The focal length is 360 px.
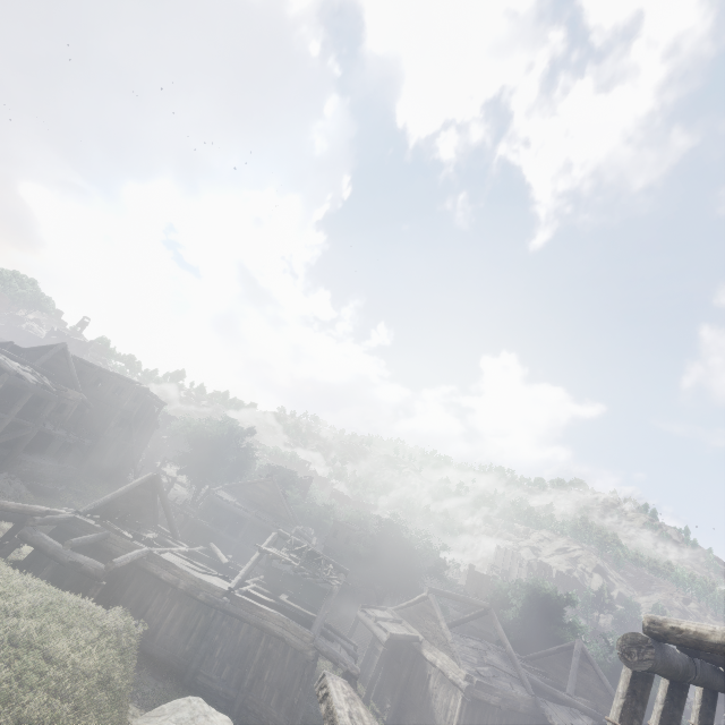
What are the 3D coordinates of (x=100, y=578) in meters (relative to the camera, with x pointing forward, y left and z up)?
(15.43, 11.16, -9.19)

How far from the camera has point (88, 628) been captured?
32.5ft

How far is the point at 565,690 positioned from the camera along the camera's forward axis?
26.2 metres

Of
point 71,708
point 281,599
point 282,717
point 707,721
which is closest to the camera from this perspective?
point 71,708

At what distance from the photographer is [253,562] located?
65.2 ft

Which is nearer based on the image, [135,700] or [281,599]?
[135,700]

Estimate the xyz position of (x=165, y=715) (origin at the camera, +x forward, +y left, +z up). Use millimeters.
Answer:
(12008, 6510, -11689)

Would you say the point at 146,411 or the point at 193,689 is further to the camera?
the point at 146,411

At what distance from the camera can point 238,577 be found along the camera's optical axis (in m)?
18.6

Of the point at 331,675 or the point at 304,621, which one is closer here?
the point at 331,675

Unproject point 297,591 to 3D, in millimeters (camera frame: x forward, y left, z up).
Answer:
(24875, 4470, -15741)

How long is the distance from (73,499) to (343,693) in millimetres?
35163

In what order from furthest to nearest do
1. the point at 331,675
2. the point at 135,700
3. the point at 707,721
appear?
1. the point at 135,700
2. the point at 707,721
3. the point at 331,675

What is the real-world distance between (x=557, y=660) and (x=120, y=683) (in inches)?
1283

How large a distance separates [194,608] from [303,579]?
819cm

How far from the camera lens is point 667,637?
6.41m

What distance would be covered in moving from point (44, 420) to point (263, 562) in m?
21.5

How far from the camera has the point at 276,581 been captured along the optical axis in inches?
987

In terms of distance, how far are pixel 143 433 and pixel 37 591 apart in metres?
39.9

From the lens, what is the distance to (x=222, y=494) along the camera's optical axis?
3547 cm

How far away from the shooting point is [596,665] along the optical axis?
26.2 meters

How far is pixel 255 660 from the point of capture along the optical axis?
52.6 feet

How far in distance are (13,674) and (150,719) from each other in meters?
7.19
